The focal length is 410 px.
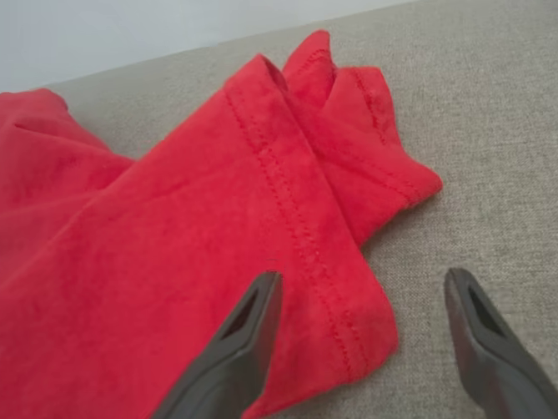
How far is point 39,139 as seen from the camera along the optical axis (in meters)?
0.177

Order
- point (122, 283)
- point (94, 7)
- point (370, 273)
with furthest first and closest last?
1. point (94, 7)
2. point (122, 283)
3. point (370, 273)

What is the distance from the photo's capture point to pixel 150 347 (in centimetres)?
12.9

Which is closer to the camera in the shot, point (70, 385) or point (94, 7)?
point (70, 385)

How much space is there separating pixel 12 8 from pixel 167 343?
0.629 m

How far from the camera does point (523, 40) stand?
202 millimetres

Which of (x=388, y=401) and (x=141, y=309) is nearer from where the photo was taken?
(x=388, y=401)

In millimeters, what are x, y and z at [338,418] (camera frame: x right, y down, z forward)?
(16, 58, 109)

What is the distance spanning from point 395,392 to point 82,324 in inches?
3.75

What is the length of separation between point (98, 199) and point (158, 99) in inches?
6.52

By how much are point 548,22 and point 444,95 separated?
0.093 metres

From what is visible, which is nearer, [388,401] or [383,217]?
[388,401]

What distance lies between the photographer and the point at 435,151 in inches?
6.41

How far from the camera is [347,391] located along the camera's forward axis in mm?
113

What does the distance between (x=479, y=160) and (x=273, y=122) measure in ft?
0.262

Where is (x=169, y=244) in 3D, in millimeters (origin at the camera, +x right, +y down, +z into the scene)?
(-33, 11, 137)

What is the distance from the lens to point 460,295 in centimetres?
8.8

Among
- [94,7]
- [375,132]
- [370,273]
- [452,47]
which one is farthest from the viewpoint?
[94,7]

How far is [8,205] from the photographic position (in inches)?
7.02

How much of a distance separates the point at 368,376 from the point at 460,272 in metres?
0.042

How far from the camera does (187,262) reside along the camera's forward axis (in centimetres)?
13.3

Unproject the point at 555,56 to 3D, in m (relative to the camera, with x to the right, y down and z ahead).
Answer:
(0.135, -0.077, 0.182)

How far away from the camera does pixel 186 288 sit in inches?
5.16
